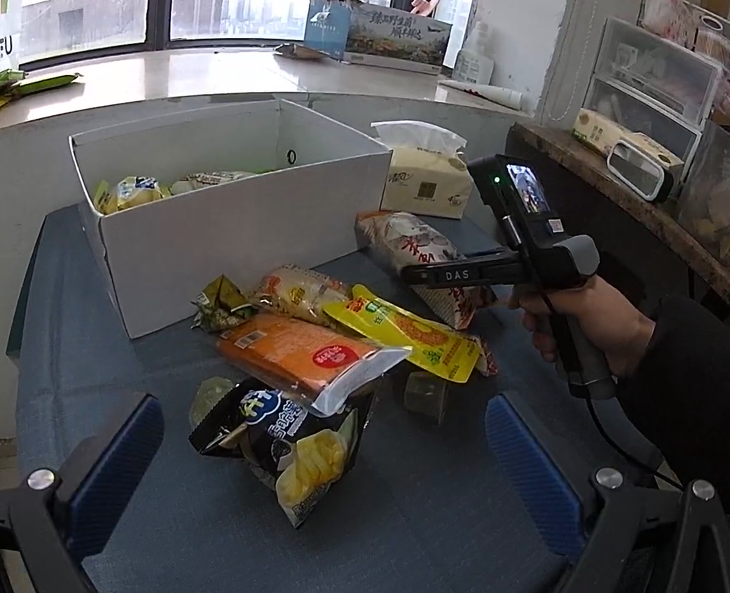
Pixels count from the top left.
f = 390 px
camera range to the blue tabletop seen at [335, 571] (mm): 196
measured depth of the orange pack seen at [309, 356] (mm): 250
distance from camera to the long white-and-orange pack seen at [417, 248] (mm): 384
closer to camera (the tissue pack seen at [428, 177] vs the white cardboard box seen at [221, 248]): white cardboard box
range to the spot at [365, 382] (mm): 228
